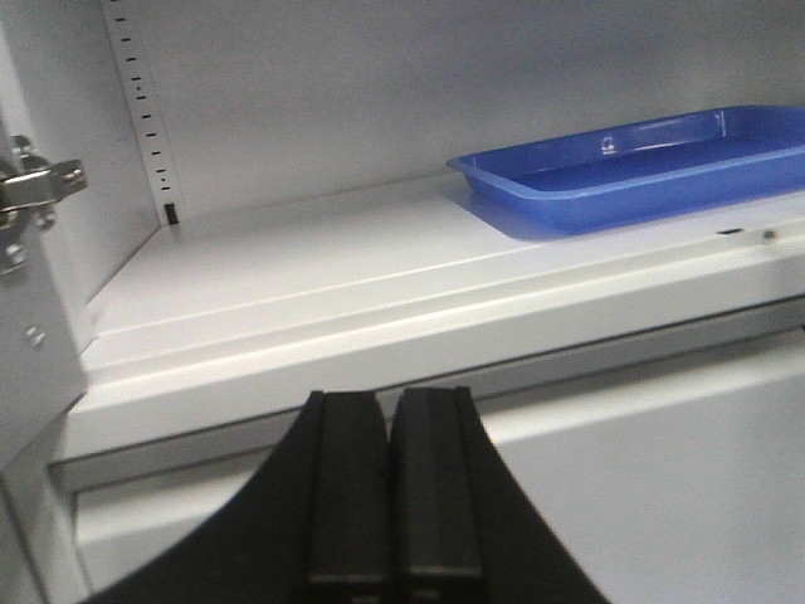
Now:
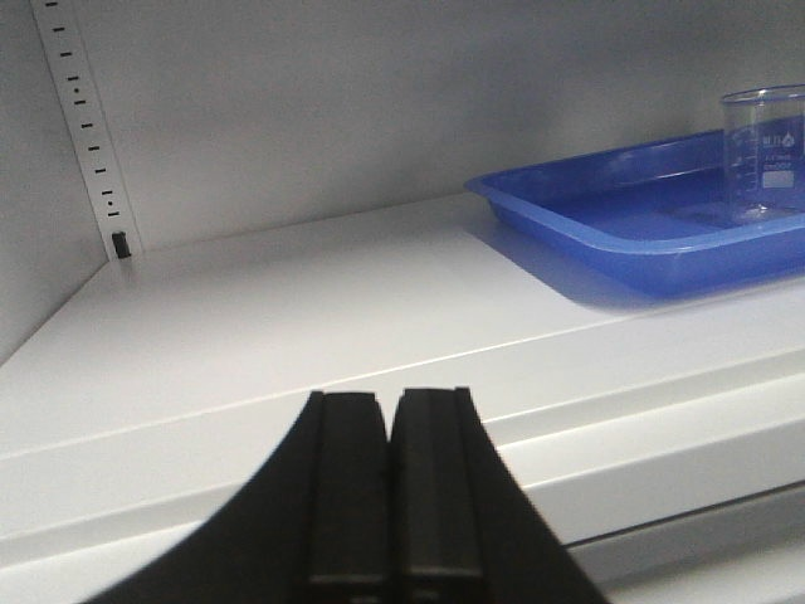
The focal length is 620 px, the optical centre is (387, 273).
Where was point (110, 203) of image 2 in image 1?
[163, 179]
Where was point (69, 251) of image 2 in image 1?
[134, 214]
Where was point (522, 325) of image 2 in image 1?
[473, 251]
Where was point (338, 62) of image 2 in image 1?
[347, 65]
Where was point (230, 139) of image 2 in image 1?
[259, 128]
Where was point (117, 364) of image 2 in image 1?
[188, 283]
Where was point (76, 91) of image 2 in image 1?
[138, 88]
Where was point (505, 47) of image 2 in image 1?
[484, 53]
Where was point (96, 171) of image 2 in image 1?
[152, 153]
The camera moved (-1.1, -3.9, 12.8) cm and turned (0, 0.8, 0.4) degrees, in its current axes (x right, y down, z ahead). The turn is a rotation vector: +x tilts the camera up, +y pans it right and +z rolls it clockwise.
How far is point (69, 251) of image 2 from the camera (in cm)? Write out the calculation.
Match in image 1: (134, 214)
Lens distortion: small
Corrected for the turn = (134, 214) rotated by (0, -0.8, -0.4) degrees = (123, 215)
Shift in x = 123 - 69 = 54 px
Pixels from centre = 123 - 387 = -264 px
Depth = (focal length × move right - pixels from centre × move ahead) / shift = (620 × (-1.1) - (-264) × 12.8) / 54 = (-682 - (-3379.2)) / 54 = 2697.2 / 54 = 49.9 cm
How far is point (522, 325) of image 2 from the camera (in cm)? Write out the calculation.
Match in image 1: (473, 251)
Lens distortion: small
Corrected for the turn = (473, 251) rotated by (0, -0.8, -0.4) degrees = (464, 250)
Shift in y = 250 - 325 = -75 px
Pixels from centre = 250 - 273 = -23 px
Depth = (focal length × move down - pixels from centre × move ahead) / shift = (620 × (-3.9) - (-23) × 12.8) / (-75) = (-2418 - (-294.4)) / (-75) = -2123.6 / (-75) = 28.3 cm
